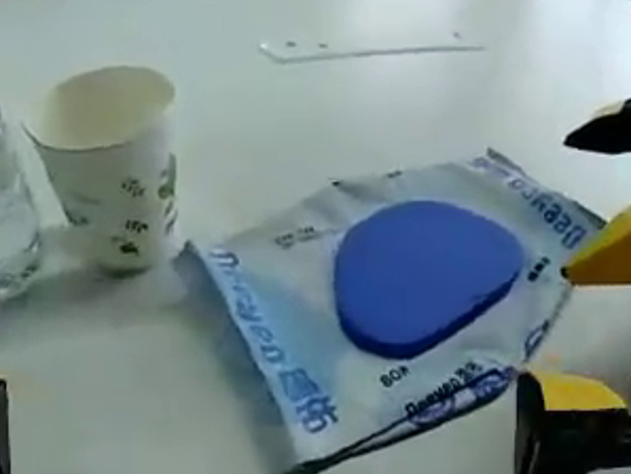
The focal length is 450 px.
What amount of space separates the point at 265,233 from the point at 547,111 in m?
0.321

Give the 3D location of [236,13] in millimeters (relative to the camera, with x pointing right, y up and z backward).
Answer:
(-94, 279, -507)

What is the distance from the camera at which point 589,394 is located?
0.300 feet

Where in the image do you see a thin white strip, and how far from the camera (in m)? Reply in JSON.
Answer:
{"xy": [375, 49], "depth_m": 0.439}

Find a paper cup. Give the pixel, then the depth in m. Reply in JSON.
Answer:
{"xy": [111, 170], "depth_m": 0.155}

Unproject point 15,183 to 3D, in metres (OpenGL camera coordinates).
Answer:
(-0.125, 0.021, -0.157)

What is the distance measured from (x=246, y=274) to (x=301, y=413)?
0.069 metres

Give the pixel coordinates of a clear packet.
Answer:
(322, 381)

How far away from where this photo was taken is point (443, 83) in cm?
39.4

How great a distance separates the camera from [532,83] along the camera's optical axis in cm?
42.6

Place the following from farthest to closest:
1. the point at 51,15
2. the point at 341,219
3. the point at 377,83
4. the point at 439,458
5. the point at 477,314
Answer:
the point at 51,15, the point at 377,83, the point at 341,219, the point at 477,314, the point at 439,458

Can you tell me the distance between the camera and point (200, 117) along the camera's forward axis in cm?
31.3

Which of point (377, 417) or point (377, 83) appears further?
point (377, 83)

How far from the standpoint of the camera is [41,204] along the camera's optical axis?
0.761 ft

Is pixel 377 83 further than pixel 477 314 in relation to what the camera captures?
Yes

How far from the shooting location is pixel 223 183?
10.32 inches

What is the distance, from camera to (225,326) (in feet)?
0.627

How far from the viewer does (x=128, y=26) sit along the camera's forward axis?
0.466 metres

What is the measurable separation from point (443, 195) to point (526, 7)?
70.6 centimetres

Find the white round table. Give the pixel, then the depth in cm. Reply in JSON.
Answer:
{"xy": [375, 117], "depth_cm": 33.3}

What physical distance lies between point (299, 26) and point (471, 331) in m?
0.409
